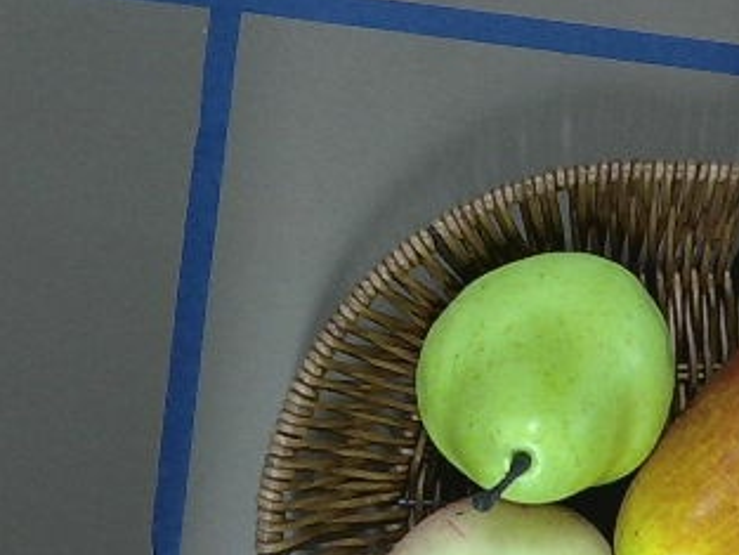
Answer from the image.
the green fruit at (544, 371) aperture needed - 0.074 m
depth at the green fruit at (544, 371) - 0.285 m
